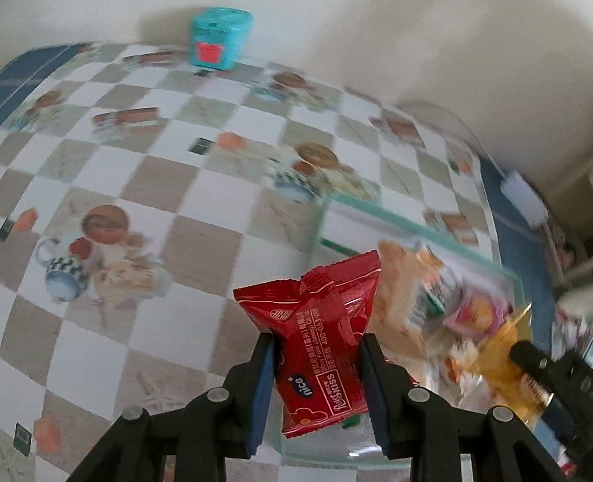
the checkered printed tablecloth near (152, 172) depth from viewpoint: 0.263 m
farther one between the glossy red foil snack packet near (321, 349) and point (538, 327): point (538, 327)
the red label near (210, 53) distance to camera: 0.352 m
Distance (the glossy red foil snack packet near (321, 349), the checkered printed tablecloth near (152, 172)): 0.247 m
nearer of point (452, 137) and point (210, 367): point (210, 367)
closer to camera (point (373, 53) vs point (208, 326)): point (208, 326)
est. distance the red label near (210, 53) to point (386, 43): 0.274 m
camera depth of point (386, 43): 0.369 m
